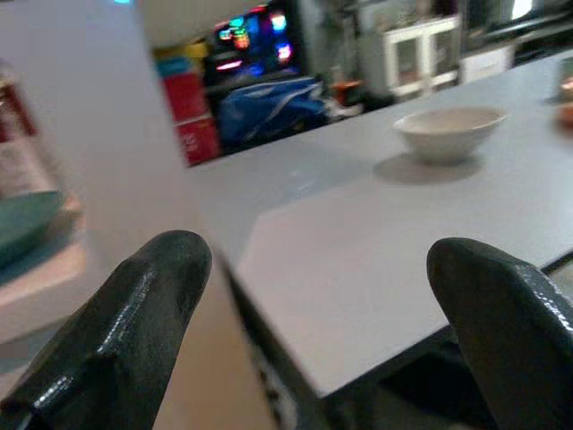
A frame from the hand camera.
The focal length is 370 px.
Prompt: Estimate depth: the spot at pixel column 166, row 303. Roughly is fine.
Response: Approx. 8 cm

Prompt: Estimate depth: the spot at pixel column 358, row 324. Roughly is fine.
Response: Approx. 30 cm

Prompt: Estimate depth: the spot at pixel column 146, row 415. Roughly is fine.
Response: Approx. 7 cm

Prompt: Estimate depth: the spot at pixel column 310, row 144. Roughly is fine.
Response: Approx. 83 cm

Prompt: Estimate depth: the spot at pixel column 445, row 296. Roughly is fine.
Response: Approx. 10 cm

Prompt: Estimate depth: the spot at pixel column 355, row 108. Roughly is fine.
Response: Approx. 104 cm

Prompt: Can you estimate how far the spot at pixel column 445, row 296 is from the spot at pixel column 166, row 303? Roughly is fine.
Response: Approx. 7 cm

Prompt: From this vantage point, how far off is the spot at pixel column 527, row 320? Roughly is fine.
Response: Approx. 6 cm

